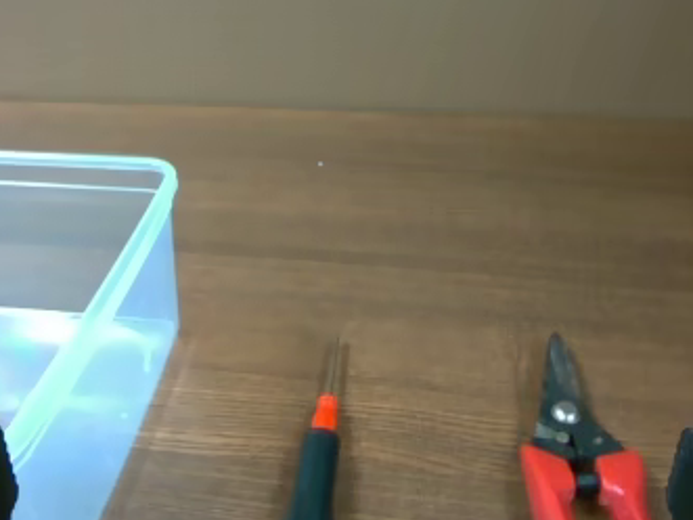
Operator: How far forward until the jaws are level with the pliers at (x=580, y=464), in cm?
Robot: 14.7 cm along the approach axis.
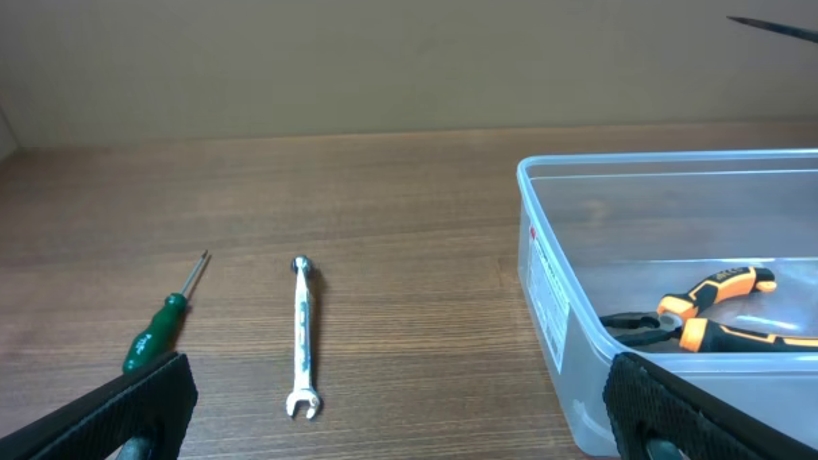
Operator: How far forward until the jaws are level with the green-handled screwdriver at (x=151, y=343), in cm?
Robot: 15.7 cm along the approach axis.
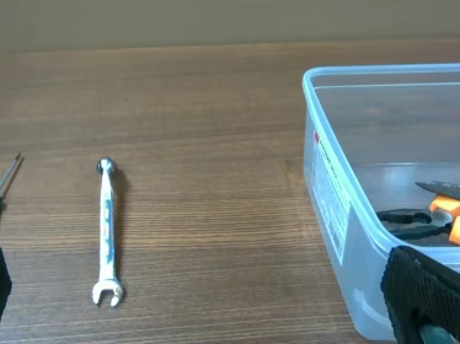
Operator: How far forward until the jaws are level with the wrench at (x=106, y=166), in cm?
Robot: 22.5 cm along the approach axis.
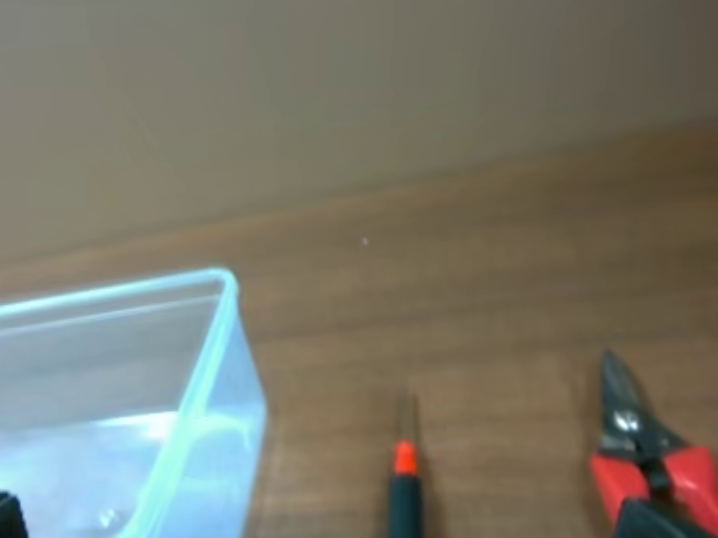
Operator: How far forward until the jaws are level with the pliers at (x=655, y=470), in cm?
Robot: 14.4 cm along the approach axis.
